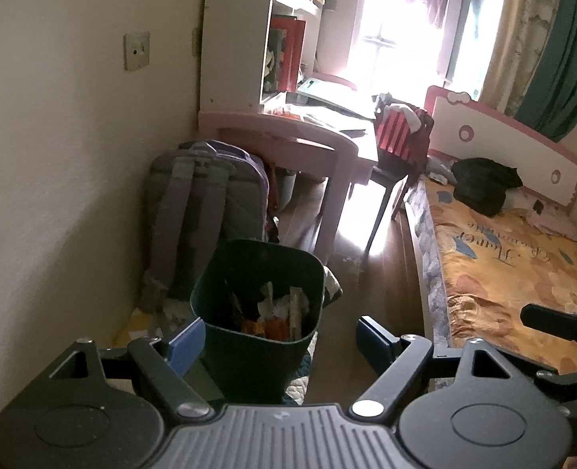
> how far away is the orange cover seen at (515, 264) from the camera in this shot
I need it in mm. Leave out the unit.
1152
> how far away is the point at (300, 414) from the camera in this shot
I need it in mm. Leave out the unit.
60
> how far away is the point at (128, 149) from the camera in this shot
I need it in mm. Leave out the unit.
600
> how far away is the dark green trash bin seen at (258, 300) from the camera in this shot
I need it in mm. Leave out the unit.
687
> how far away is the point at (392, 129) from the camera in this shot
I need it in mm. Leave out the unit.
1747
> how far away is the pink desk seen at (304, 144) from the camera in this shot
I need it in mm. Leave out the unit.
861
